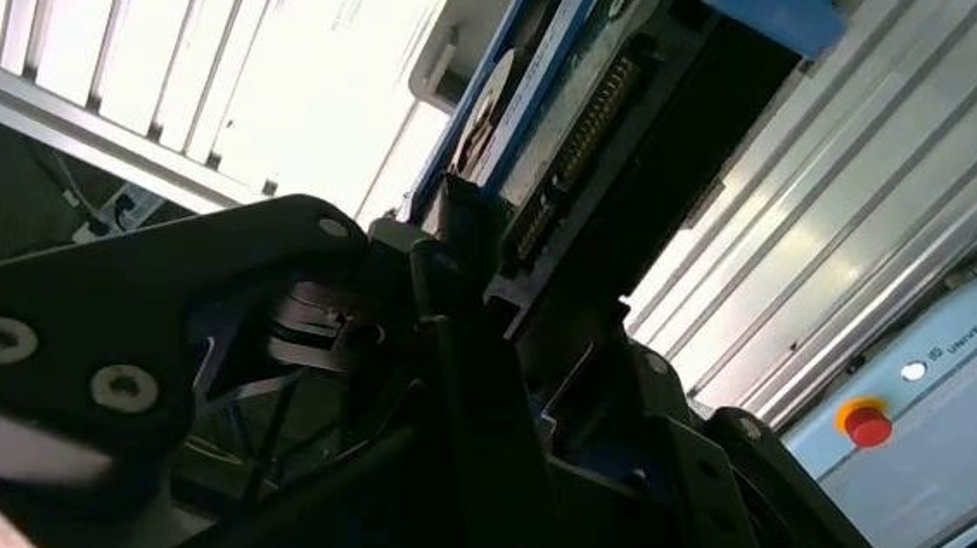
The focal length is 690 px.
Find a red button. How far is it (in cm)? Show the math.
Location: (865, 424)
Opposite edges: (852, 411), (882, 442)
Span in the image = √((882 - 852)² + (442 - 411)²) = 43 px
True span ≈ 2.9 cm
Depth = focal length · true span / span in the image = 690 · 2.9 / 43 = 46.5 cm
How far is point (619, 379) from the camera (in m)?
0.12
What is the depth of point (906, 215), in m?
0.47
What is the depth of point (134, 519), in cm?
6.8
